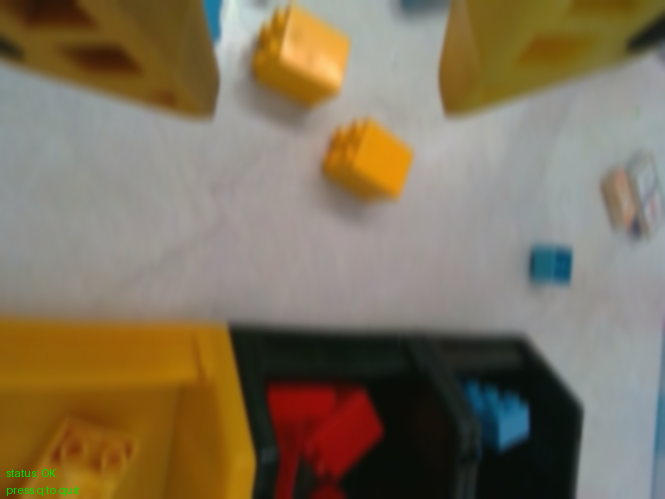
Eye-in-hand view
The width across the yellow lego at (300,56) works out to 2.0in.
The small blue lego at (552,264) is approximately 1.5in in width.
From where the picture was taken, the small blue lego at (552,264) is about 14.1in away.
